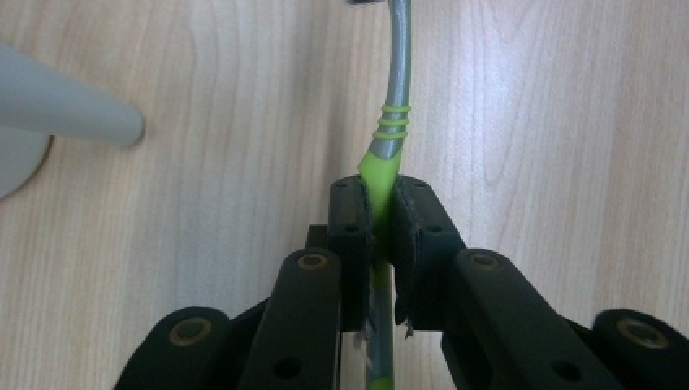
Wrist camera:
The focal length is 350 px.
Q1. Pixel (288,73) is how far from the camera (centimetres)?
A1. 14.4 cm

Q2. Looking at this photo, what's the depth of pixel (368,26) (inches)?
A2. 5.6 in

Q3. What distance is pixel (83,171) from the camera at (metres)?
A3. 0.147 m

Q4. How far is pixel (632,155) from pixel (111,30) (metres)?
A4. 0.220 m

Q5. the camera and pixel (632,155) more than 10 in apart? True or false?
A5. false

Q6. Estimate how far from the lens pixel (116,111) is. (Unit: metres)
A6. 0.125 m

